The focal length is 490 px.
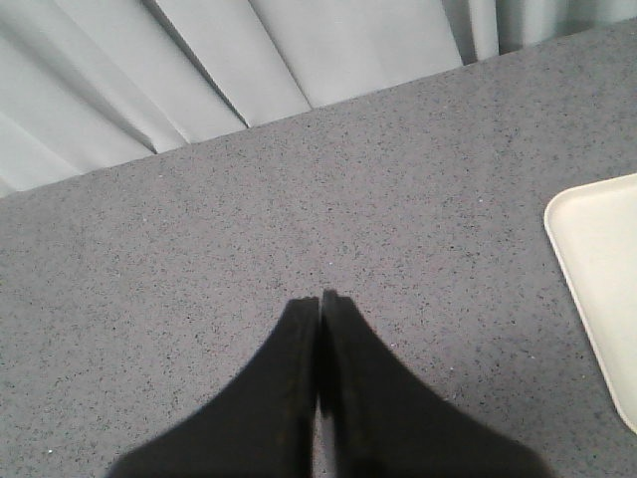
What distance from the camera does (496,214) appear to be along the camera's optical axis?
47.3 cm

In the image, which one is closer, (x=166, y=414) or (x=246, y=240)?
(x=166, y=414)

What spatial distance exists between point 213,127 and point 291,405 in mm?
604

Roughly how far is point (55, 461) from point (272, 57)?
0.476m

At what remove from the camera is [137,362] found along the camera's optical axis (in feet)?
1.687

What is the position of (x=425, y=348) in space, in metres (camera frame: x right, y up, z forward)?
(0.093, -0.115, 0.429)

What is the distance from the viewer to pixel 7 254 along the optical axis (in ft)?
2.196

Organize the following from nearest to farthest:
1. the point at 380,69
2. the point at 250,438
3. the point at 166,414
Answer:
1. the point at 250,438
2. the point at 166,414
3. the point at 380,69

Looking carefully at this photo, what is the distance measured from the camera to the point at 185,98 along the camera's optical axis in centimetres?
59.2

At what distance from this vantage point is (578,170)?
0.470 m

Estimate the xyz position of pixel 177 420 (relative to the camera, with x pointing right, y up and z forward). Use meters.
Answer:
(-0.134, -0.193, 0.465)

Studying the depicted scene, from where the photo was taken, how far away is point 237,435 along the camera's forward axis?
2.51 inches

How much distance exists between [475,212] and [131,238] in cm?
41.0

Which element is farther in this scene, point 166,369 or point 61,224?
point 61,224

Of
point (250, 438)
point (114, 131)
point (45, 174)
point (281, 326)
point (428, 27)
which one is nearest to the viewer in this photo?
point (250, 438)

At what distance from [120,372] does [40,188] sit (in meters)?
0.354

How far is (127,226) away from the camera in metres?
0.625

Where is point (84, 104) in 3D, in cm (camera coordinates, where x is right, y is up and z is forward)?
(-28.6, 13.7, 59.9)

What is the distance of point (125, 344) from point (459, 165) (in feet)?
1.331

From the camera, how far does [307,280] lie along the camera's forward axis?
19.73 inches

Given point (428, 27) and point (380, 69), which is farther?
point (380, 69)

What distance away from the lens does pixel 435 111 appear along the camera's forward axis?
565mm
